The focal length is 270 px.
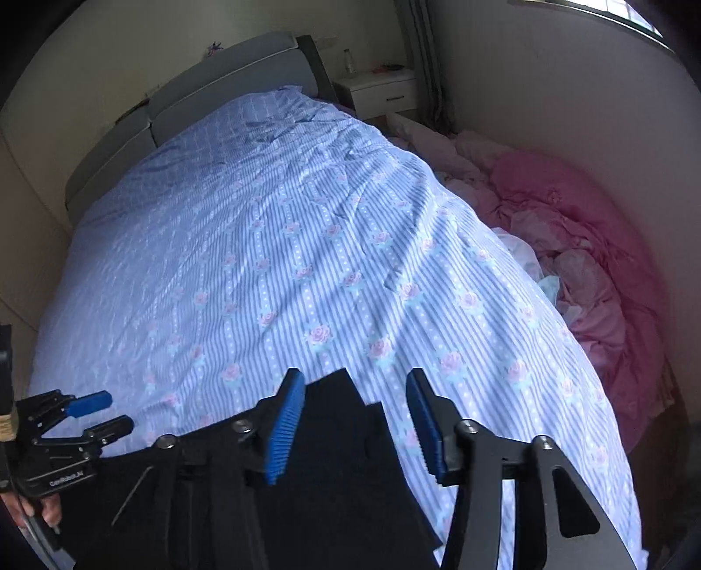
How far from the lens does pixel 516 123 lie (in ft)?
2.609

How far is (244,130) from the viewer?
2.371ft

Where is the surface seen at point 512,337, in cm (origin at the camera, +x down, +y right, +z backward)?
(3.6, 15.4, -22.9)

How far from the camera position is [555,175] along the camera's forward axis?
0.677 metres

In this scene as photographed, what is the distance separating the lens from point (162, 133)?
0.914 meters

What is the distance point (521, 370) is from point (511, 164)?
0.985m

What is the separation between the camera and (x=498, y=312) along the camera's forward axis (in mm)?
246

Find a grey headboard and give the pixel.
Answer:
(210, 83)

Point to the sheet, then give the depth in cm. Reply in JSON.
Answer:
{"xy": [285, 245], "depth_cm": 35.7}

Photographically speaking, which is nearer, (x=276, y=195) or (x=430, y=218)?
(x=430, y=218)

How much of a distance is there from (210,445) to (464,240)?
1.068 feet

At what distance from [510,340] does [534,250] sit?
0.607 metres

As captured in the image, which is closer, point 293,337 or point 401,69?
point 293,337

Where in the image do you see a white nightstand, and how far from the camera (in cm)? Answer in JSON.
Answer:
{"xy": [381, 94], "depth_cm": 114.1}

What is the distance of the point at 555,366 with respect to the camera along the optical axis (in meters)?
0.211

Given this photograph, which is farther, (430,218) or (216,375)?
(430,218)

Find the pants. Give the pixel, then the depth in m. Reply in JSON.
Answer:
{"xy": [342, 474], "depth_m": 0.193}

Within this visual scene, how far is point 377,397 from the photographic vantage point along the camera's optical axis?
0.746ft

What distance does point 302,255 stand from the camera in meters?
0.340

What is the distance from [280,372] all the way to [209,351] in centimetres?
10.5

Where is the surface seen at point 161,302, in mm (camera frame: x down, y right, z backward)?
(3, -314, -362)
